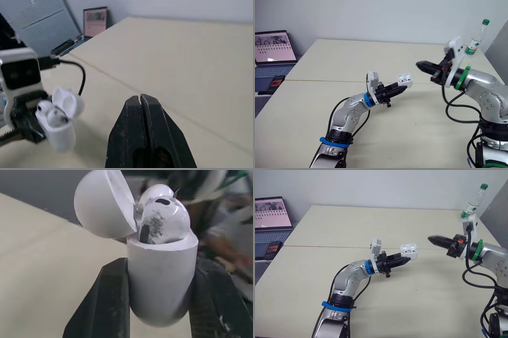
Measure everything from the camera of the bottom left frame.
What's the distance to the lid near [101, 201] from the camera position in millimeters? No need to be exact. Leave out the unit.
75

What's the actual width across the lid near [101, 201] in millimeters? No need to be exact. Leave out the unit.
18

